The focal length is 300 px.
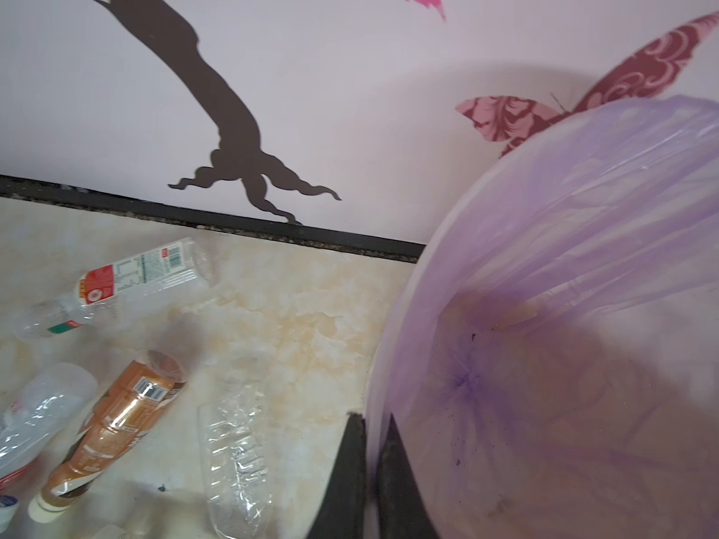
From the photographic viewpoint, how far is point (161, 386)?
1.068 feet

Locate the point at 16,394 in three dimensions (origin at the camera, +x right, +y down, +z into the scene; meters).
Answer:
(-0.401, 0.137, 0.377)

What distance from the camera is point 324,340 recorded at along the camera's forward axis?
397 mm

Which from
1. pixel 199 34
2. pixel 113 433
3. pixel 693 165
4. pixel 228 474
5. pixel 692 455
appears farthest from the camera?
pixel 228 474

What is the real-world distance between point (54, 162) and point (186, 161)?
21.8cm

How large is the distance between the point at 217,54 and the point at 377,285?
11.66 inches

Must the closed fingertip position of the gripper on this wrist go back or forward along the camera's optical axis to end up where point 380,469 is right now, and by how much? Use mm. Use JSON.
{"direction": "back", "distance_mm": 24}

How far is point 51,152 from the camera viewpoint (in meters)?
0.427

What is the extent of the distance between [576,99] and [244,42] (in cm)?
29.1

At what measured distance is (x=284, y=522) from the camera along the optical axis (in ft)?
1.089

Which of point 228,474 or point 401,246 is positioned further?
point 401,246

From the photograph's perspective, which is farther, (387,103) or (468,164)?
(468,164)

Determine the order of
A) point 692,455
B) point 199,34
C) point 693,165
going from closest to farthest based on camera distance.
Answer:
point 693,165 < point 692,455 < point 199,34

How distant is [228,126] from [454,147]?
0.828 feet

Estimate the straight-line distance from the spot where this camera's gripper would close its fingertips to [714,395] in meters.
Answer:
0.244

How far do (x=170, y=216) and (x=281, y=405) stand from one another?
1.048 feet

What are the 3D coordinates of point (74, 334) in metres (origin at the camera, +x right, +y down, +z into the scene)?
(-0.360, 0.076, 0.401)

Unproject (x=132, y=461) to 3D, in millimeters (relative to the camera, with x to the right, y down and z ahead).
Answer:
(-249, 197, 352)

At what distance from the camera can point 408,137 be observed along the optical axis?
313 mm

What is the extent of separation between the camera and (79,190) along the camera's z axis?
49.1 centimetres

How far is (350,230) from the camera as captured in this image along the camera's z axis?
1.547ft

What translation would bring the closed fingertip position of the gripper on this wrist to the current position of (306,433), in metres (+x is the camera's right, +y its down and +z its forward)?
(-0.063, 0.130, 0.264)

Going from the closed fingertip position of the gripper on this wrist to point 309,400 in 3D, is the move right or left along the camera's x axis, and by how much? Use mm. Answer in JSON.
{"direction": "left", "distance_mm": 61}

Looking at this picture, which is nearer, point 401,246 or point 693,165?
point 693,165

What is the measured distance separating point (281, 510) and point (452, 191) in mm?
390

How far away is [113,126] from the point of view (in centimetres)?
36.8

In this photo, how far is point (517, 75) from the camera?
24.0 cm
